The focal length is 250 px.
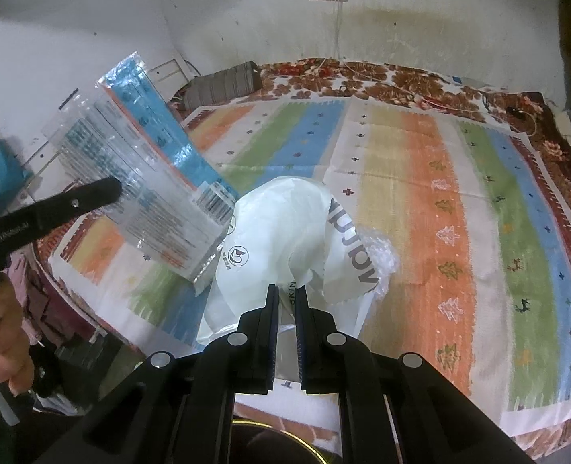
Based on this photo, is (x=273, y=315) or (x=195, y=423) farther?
(x=273, y=315)

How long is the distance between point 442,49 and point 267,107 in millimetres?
808

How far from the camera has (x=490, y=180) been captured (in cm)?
41.3

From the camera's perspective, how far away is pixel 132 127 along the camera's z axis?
5.31 inches

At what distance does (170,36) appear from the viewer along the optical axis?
1026 millimetres

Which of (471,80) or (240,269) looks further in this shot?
(471,80)

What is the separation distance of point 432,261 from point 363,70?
90.9 cm

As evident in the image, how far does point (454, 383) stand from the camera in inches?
8.14

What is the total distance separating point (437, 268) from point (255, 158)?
47.1 centimetres

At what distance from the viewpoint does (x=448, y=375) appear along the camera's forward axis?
0.216m

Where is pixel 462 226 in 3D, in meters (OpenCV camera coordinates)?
(0.312, -0.009, 0.354)

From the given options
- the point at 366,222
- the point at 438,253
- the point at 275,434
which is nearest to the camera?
the point at 275,434

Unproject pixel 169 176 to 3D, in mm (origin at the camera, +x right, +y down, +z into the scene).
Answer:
(-91, -44, 176)

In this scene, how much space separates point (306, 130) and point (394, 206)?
358 millimetres

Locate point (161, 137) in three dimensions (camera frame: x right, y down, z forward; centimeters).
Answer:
(-9.1, -7.0, 15.6)

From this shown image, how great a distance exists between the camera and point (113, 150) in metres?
0.133

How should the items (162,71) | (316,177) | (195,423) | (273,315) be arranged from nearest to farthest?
1. (195,423)
2. (273,315)
3. (316,177)
4. (162,71)

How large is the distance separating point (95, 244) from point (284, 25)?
1181mm

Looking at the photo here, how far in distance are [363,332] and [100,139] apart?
1.081ft

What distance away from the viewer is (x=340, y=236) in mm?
113

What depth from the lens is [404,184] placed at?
0.443 metres

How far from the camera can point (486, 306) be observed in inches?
10.13

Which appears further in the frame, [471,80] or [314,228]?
[471,80]
